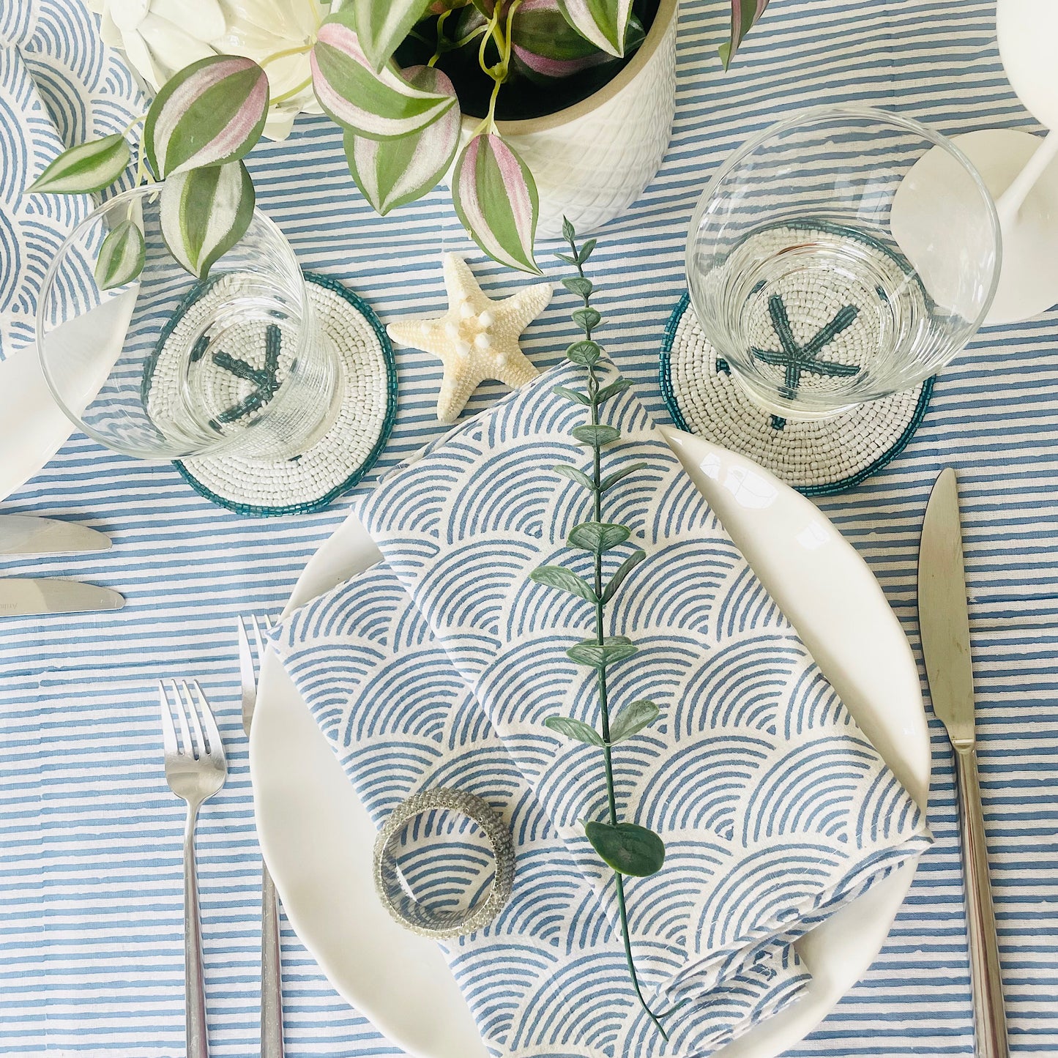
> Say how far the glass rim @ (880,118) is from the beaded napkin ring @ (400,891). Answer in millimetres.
They're about 313 millimetres apart.
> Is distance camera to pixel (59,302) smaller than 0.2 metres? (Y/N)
N.
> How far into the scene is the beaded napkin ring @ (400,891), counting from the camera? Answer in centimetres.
Its depth is about 49.3 centimetres.
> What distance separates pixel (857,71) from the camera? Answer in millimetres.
I'd estimate 534 millimetres.
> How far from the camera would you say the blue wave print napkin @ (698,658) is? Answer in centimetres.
Roughly 49.0 centimetres from the viewpoint.
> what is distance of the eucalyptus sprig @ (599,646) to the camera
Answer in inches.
That's 18.2 inches.
